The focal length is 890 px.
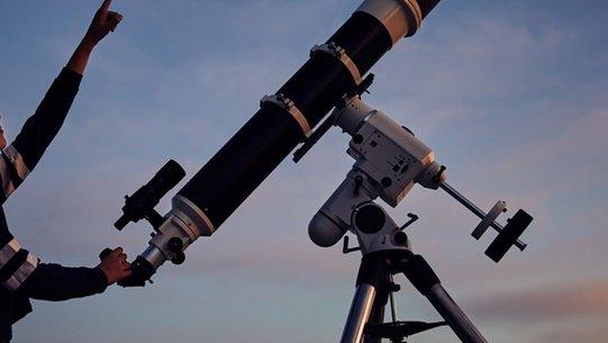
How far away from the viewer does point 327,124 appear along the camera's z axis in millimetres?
5266

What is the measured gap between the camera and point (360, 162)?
5.03 metres

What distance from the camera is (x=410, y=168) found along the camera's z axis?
16.3 ft

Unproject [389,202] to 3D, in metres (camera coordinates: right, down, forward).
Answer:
(0.48, 0.18, 5.05)

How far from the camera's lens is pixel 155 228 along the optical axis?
490cm

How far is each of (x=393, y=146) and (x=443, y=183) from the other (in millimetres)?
345

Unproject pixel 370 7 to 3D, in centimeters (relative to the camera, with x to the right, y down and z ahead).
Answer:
(41, -100, 548)

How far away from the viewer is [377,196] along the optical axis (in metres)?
5.03

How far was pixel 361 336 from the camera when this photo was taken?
4.33 meters

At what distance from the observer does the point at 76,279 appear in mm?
3525

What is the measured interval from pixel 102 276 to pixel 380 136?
2008 millimetres

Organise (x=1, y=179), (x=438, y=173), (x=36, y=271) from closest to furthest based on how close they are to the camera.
(x=36, y=271) → (x=1, y=179) → (x=438, y=173)

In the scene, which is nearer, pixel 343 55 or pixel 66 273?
pixel 66 273

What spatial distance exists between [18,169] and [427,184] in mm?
2235

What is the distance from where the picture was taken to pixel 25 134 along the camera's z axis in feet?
14.5

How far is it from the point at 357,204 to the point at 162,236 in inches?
42.9

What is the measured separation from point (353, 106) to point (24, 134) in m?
1.91

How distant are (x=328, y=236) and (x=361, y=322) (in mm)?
693

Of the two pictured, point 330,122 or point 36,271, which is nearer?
point 36,271

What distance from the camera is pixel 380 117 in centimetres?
514

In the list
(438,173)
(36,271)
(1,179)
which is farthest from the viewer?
(438,173)

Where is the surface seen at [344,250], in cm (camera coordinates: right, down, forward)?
(22, 43, 487)

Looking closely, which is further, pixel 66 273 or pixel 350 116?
pixel 350 116
